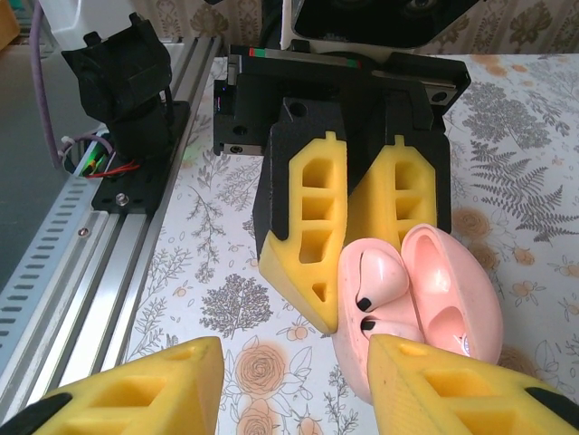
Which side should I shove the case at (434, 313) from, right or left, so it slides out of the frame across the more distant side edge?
Right
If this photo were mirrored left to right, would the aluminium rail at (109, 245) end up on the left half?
No
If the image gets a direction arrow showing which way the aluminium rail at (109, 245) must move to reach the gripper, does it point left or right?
Right
